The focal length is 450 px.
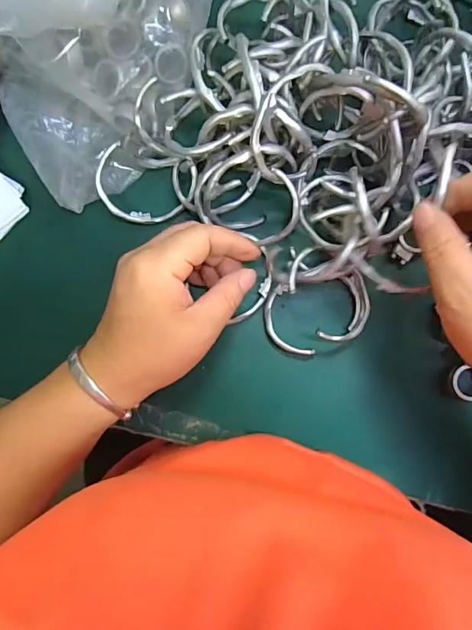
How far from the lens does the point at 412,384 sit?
12.75 inches

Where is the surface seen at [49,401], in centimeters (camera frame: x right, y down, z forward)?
(-10.9, 5.0, 26.3)

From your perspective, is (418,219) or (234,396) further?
(234,396)

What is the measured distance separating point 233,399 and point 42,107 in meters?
0.24

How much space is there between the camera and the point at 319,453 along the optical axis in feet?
0.99

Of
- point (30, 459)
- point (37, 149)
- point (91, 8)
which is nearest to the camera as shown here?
point (91, 8)

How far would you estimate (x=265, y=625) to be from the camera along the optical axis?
159mm

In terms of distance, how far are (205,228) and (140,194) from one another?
9.6 centimetres

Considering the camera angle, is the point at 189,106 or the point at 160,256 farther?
the point at 189,106

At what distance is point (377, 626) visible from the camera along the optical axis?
162mm

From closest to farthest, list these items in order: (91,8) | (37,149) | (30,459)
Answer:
(91,8)
(30,459)
(37,149)

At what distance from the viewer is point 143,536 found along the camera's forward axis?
18.8 centimetres

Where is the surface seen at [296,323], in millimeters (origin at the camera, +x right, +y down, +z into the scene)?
(43, 6, 321)

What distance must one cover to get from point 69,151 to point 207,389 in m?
0.19

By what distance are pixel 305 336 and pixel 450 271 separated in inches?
4.86

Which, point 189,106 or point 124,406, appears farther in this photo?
point 189,106

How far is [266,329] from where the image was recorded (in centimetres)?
31.7

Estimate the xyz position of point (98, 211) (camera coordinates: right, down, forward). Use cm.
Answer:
(-9.7, -7.3, 31.6)

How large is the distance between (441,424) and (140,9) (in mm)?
350

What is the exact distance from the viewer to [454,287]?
0.21 meters

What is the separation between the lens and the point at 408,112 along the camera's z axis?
24.1 centimetres

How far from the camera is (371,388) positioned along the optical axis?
12.61 inches

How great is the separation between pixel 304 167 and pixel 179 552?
0.23 metres
